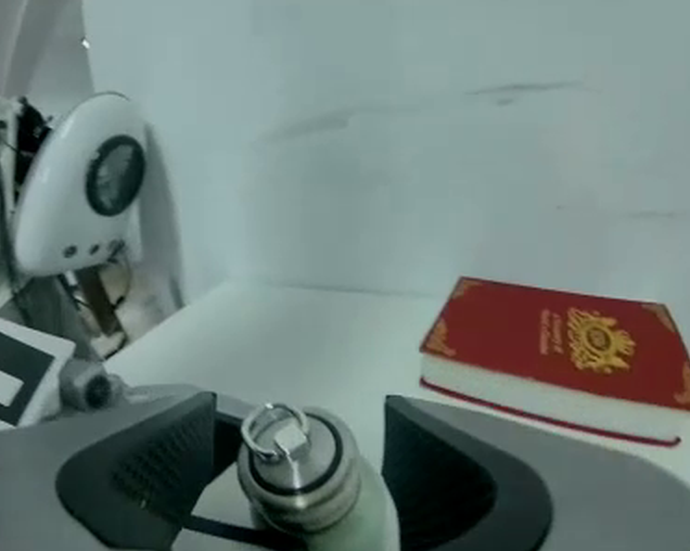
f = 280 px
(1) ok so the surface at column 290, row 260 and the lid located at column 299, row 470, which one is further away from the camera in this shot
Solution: the surface at column 290, row 260
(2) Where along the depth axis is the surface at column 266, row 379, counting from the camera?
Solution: about 32.5 centimeters
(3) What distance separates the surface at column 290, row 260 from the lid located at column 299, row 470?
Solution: about 43.5 centimeters
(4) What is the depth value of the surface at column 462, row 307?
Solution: about 32.0 centimeters
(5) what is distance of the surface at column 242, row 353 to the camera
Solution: about 37.6 centimeters
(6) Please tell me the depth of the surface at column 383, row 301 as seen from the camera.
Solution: about 45.1 centimeters
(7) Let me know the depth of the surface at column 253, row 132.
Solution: about 42.5 centimeters
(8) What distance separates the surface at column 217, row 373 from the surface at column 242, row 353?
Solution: about 4.7 centimeters
